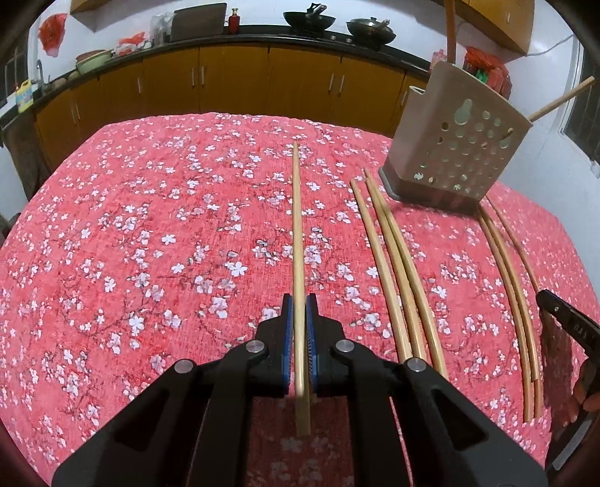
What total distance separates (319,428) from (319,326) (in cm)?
5.7

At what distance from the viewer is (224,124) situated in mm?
271

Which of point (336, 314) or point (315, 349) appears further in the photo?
point (336, 314)

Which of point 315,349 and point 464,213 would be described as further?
point 464,213

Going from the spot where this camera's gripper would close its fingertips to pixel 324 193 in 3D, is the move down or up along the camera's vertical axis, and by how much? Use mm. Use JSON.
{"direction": "up", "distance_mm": 78}

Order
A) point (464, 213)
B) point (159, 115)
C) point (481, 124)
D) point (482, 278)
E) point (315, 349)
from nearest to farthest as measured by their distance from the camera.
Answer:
point (315, 349)
point (481, 124)
point (482, 278)
point (464, 213)
point (159, 115)

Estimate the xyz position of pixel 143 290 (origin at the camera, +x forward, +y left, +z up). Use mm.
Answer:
(118, 97, -29)

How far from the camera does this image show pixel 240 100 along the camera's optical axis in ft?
3.54

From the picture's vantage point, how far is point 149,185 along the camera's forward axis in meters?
0.18

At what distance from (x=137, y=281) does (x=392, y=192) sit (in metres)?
0.23

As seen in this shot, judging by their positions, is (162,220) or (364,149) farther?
(364,149)

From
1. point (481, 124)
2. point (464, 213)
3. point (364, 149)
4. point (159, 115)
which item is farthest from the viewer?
point (159, 115)

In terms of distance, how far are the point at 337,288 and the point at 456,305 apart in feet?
0.32

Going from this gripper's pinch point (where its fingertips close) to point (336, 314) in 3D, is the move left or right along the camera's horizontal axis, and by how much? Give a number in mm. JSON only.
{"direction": "right", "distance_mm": 22}

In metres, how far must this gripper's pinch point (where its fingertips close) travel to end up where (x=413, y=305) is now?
0.08

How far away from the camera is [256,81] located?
999 millimetres

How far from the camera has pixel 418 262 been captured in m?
0.17

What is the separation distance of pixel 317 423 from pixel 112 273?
157mm

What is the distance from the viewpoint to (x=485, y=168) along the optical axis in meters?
0.17

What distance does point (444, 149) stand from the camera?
0.538ft

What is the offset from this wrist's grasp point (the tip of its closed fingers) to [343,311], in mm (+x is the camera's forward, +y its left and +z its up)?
(2, -27, -6)

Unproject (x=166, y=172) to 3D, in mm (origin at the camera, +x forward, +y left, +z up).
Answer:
(193, 131, 70)

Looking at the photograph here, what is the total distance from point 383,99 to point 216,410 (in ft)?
4.73

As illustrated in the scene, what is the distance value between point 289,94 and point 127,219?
121.7 cm

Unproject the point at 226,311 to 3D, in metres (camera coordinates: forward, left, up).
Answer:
(0.121, 0.041, -0.038)

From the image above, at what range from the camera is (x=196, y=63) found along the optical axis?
0.87 meters

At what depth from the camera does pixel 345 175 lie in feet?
0.74
